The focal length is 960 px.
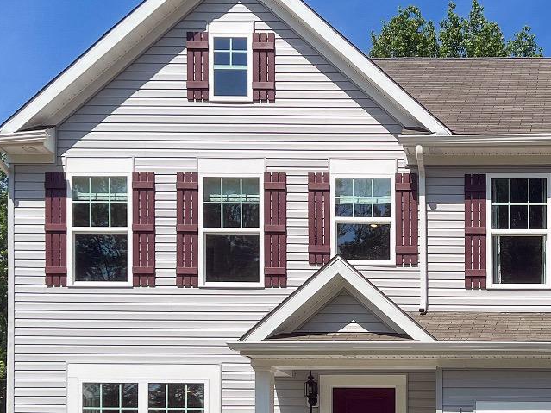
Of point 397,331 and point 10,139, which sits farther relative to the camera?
point 10,139

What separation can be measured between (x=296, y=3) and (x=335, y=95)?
4.78ft

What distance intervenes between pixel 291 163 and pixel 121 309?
3319 mm

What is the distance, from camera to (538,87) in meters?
16.0

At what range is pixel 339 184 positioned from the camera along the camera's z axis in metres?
14.5

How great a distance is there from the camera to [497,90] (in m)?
16.1

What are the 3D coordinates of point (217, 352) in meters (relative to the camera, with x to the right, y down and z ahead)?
(-0.82, 2.15, 14.39)

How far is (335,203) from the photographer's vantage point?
14488 mm

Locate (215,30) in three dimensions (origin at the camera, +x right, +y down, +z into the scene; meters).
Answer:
(-0.85, -2.64, 15.12)

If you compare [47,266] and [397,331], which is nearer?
[397,331]

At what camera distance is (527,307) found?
13534 millimetres

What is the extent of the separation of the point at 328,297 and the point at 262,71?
3878 millimetres

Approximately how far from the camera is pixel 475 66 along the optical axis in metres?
17.5

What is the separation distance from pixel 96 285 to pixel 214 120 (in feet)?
9.93

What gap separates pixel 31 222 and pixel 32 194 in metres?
0.43

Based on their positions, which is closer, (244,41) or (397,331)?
(397,331)

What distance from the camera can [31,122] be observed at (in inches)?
602

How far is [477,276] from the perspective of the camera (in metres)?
13.8

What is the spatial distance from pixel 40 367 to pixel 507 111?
26.4 ft

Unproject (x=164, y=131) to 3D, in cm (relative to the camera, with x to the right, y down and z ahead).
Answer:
(-161, -111, 1512)

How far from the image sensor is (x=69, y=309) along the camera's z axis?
1499cm
